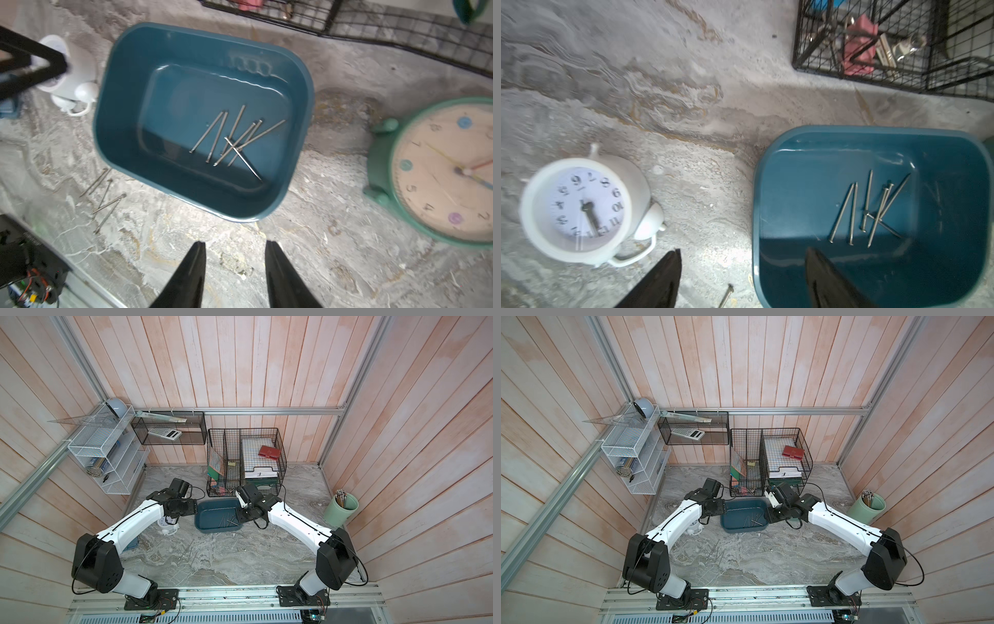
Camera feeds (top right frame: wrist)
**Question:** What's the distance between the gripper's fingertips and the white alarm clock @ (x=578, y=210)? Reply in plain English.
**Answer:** Measured from the fingertips, the white alarm clock @ (x=578, y=210) is 6.4 in away.

